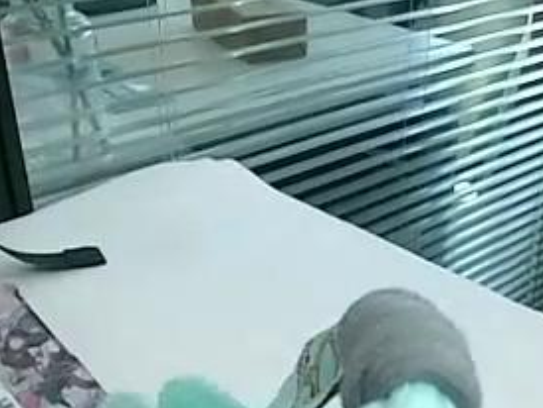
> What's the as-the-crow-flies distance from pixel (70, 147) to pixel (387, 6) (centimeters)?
36.6 cm.
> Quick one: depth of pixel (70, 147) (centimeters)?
79.4 cm.
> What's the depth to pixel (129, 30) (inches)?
31.7 in.
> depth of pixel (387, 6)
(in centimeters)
95.5 cm.
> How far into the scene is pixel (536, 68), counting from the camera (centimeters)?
111.2 cm.
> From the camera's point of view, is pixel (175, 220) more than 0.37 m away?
Yes.
